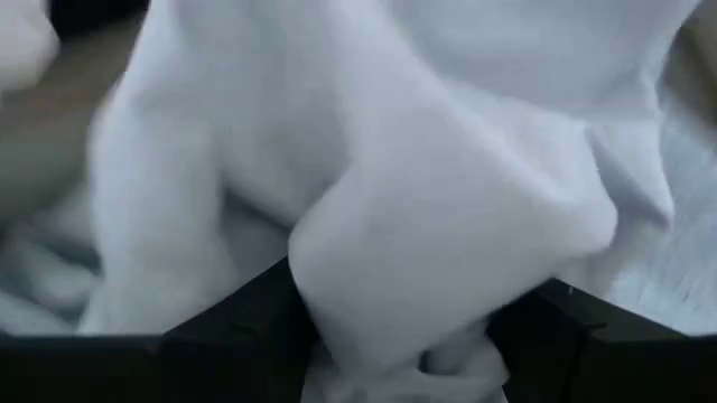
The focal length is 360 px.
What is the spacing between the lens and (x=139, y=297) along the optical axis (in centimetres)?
8.2

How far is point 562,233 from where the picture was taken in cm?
6.6

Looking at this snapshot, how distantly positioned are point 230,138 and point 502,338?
78mm

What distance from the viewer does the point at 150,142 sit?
0.082 meters

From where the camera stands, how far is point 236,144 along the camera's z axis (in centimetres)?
8.5

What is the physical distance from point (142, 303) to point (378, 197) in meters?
0.059

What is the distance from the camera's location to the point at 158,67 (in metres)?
0.080

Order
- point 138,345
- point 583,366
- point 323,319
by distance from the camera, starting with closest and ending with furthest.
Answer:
point 138,345
point 583,366
point 323,319

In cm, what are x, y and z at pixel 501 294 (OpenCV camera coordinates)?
(2.8, 1.9, 7.2)

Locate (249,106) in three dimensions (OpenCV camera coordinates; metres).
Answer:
(-0.025, -0.022, 0.084)

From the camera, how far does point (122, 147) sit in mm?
81

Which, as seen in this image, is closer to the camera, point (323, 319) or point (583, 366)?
point (583, 366)

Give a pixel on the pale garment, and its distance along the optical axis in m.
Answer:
[381,314], 0.076 m

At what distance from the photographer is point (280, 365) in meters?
0.070

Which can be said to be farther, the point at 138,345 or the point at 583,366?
the point at 583,366

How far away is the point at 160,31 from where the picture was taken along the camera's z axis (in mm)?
80

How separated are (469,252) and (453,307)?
12 millimetres

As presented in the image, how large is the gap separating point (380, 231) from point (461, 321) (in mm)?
25
